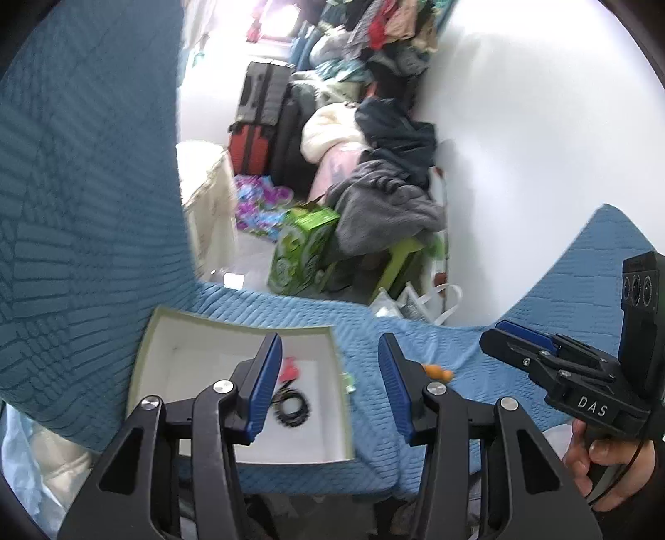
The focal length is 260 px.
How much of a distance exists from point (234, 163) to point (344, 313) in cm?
134.1

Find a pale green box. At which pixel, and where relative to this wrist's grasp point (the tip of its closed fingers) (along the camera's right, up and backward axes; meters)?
[137,374], offset (-0.213, -0.077, -0.079)

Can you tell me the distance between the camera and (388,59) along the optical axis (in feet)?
3.187

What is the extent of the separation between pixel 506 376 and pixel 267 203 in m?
1.336

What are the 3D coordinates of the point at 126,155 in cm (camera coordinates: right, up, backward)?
(-19.3, 11.3, -16.5)

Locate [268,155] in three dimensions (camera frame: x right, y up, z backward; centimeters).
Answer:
(-36.9, 71.9, -140.9)

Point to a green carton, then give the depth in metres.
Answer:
(301, 249), 0.841 metres

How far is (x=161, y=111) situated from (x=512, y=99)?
1047mm

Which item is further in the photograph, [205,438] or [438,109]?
[438,109]

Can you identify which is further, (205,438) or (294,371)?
(294,371)

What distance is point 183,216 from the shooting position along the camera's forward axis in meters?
0.330

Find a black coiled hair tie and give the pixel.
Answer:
[293,405]

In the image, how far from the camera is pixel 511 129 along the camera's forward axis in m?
0.615

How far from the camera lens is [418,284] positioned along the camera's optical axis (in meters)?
0.943

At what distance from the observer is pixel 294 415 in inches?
12.76

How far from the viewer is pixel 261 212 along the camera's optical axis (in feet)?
4.237

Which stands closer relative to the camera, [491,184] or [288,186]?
[491,184]

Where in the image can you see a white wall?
(540, 145)

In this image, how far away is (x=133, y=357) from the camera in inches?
8.46

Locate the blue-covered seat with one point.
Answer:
[374,332]

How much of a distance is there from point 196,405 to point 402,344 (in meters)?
0.471

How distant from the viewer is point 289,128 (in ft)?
4.088
